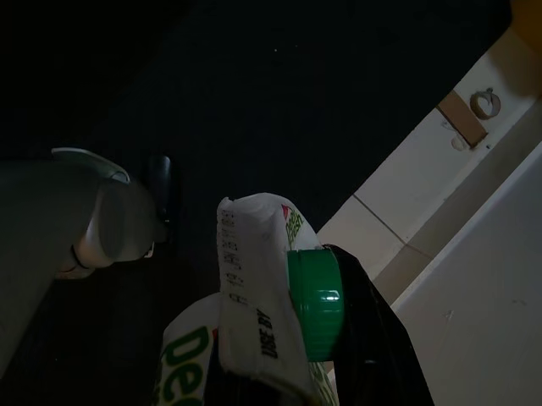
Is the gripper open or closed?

Closed around the package

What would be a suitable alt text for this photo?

A printed white package with a screw cap is seen close up against a dark surface, with white tiles to the right.

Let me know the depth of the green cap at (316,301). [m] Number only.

0.070

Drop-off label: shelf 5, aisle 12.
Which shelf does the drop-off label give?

The label gives shelf 5.

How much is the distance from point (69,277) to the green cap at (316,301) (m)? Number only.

0.259

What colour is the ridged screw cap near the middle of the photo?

The ridged screw cap is green.

